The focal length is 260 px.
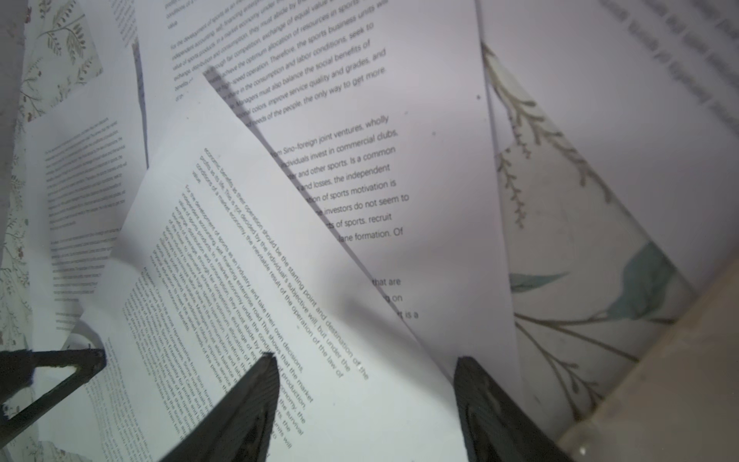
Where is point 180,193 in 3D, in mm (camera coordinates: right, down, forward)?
(-118, -19, 163)

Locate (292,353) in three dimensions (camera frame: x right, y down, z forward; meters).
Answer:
(-0.037, 0.060, 0.127)

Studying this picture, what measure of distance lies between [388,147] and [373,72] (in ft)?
0.102

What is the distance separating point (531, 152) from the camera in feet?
0.283

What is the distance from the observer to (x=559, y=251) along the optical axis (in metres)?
0.083

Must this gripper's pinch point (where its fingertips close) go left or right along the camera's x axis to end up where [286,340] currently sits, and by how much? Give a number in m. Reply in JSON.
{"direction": "left", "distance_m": 0.039}

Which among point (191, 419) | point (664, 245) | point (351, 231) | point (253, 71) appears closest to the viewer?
point (664, 245)

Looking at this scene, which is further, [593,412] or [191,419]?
[191,419]

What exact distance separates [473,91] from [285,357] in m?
0.138

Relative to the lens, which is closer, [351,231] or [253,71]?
[351,231]

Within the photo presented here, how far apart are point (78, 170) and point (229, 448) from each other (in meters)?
0.285

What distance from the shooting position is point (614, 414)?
0.078 metres

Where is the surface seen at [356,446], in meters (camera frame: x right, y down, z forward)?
(-0.005, 0.091, 0.113)

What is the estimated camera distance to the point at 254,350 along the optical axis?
0.451ft

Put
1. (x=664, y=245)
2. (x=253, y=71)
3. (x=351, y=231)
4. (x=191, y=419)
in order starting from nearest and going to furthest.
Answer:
(x=664, y=245)
(x=351, y=231)
(x=253, y=71)
(x=191, y=419)

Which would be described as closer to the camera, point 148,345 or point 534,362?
point 534,362

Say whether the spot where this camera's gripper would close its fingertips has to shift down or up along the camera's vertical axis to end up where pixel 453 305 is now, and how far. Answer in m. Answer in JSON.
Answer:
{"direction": "up", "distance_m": 0.022}

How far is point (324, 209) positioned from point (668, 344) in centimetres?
12.1

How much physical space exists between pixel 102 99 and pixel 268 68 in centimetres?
17.6

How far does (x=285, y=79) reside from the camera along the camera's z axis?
0.421 feet

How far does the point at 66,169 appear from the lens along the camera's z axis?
234 mm

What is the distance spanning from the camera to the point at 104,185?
0.671 feet

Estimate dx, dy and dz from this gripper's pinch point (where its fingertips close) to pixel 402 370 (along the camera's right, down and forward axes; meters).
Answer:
(0.016, 0.005, 0.010)

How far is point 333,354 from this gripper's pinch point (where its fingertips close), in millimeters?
28

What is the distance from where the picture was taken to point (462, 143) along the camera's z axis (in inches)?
3.72

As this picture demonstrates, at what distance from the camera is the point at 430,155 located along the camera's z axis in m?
0.099

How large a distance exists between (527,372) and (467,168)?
0.069 meters
